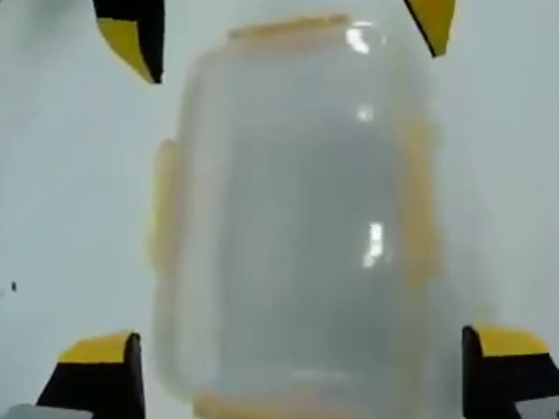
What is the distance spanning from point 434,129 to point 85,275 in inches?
10.95

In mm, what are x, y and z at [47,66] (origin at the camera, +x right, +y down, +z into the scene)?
(-316, -180, 350)

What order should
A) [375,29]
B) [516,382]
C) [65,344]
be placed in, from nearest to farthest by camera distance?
[516,382]
[375,29]
[65,344]

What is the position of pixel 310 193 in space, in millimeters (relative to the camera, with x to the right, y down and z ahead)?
(18, -9, 202)

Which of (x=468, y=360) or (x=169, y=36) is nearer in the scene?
(x=468, y=360)

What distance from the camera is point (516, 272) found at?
15.4 cm

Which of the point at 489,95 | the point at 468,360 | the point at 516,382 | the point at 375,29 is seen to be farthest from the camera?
the point at 375,29

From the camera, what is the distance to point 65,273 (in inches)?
9.99

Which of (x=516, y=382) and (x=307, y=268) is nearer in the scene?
(x=516, y=382)

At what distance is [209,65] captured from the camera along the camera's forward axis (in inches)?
9.82

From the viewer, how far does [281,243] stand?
0.659 ft

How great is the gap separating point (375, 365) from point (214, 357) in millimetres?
97

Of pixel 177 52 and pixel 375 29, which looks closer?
pixel 375 29

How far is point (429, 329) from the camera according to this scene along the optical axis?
16.5 centimetres

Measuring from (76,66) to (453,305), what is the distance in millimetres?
425

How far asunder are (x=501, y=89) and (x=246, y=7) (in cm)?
21.4

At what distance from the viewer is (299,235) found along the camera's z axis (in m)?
0.20

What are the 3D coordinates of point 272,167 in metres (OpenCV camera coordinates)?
(-0.005, -0.026, 0.213)

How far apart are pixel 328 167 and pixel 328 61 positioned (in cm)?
7.8

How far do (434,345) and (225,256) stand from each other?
13.4 cm

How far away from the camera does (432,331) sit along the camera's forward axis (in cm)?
16.4

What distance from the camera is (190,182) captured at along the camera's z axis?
0.23 metres

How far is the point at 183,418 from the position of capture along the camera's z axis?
7.70 inches
